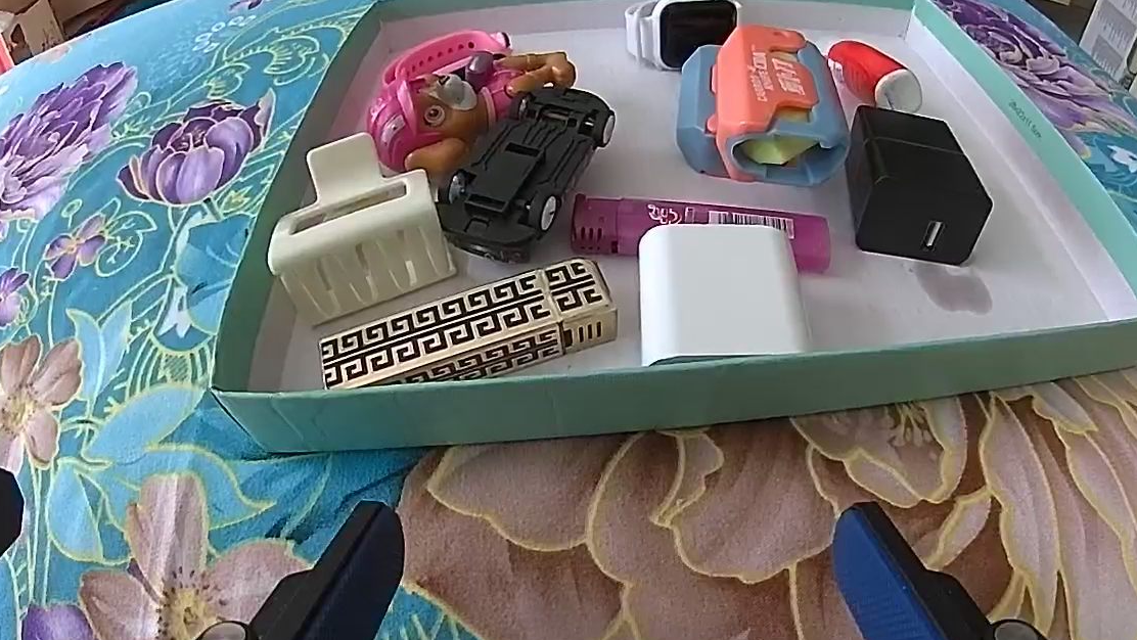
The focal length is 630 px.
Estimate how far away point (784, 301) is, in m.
0.149
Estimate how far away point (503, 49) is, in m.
0.252
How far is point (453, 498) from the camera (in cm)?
14.7
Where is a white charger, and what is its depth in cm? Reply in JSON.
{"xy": [716, 287], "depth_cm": 15.1}
